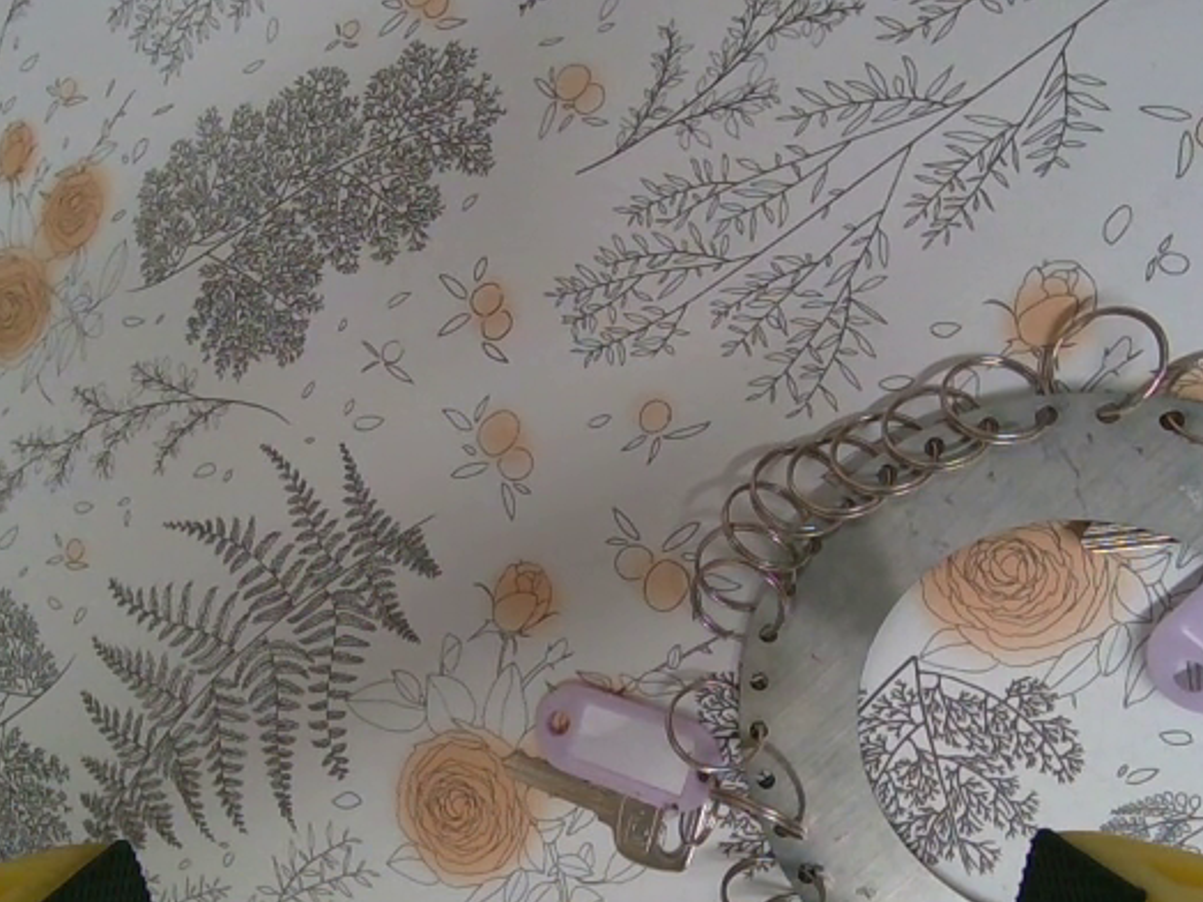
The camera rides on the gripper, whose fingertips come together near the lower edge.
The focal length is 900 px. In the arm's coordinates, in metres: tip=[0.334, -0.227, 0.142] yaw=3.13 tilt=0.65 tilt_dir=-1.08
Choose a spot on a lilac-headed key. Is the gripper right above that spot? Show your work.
Lilac-headed key: pixel (603, 769)
Where the gripper would land: (760, 749)
Error right in the picture ~ -0.039 m
Error up in the picture ~ -0.006 m
Picture right, in the arm's axes = (cos(yaw), sin(yaw)) = (cos(3.13), sin(3.13)) = (-1.000, 0.012)
Picture up, in the arm's axes = (-sin(yaw), cos(yaw)) = (-0.012, -1.000)
Move = error right * picture right + error up * picture up = -0.039 * (-1.000, 0.012) + (-0.006) * (-0.012, -1.000) = (0.039, 0.006) m
New position = tip + move = (0.334, -0.227) + (0.039, 0.006) = (0.373, -0.221) m
Length of the move = sqrt(0.039**2 + 0.006**2) = 0.039 m
Lined up (within 0.02 m)? 0.039 >= 0.02, so no
